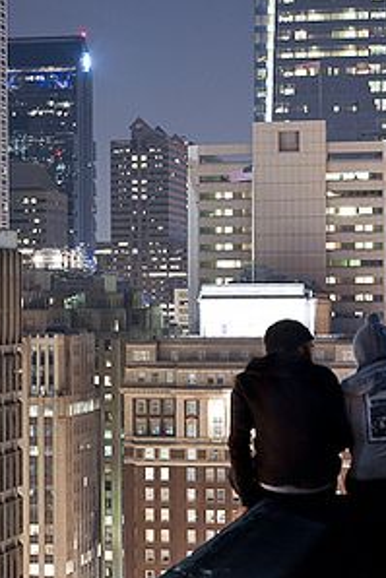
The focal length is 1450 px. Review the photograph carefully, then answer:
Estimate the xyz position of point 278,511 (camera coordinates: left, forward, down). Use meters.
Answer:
(-0.55, 9.49, 1.44)

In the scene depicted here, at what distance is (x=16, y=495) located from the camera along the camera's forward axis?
6256cm

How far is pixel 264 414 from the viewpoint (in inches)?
393

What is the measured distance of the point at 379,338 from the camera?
1033cm

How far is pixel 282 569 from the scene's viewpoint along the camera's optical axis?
7906mm

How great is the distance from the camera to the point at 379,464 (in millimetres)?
9849

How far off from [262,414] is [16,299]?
175 ft

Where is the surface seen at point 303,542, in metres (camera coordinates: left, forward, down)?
(-0.66, 8.72, 1.51)

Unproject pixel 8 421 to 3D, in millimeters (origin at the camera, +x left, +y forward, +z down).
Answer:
(7669, 60606, 5529)

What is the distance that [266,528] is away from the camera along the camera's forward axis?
29.1ft

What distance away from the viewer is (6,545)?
60.7 meters

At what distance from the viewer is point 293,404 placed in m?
9.97

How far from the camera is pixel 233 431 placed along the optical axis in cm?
1021
